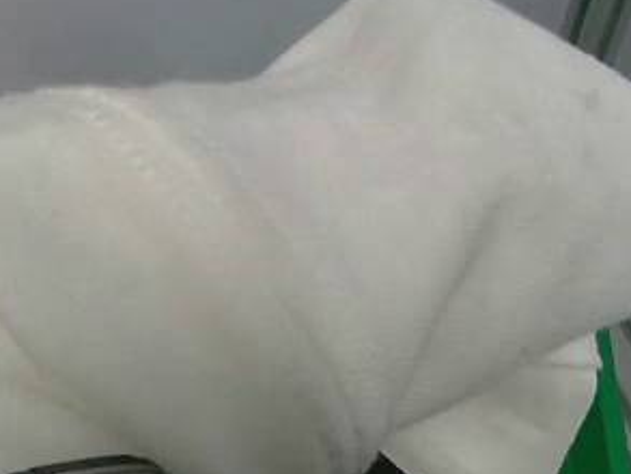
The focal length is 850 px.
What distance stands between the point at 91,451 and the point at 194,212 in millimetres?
27

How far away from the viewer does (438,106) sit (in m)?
0.100

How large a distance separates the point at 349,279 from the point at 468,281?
18 mm

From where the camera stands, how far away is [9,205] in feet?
0.253

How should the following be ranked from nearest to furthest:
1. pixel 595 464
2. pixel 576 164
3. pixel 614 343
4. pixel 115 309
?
pixel 115 309, pixel 576 164, pixel 595 464, pixel 614 343

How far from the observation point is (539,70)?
109mm

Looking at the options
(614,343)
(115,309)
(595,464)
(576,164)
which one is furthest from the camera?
(614,343)

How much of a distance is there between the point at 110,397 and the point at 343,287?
0.025m

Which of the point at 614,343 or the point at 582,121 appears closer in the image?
the point at 582,121

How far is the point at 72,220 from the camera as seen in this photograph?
7.7 cm

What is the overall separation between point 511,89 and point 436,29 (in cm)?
1.3

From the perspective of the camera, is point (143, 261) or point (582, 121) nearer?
point (143, 261)

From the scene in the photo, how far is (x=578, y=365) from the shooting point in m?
0.119

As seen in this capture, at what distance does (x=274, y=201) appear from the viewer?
8.3cm

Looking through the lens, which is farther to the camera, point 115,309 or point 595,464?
point 595,464

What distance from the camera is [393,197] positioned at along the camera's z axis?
90 mm

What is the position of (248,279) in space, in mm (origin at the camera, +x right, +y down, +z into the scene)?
(-6, 4, 78)

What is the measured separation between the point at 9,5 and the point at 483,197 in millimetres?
385

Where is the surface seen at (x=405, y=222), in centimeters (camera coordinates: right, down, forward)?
(0.9, -0.1, 8.9)

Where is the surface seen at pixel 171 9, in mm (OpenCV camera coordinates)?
(-78, -121, 460)

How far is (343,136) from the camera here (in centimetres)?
9.2

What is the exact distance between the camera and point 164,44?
1.565ft
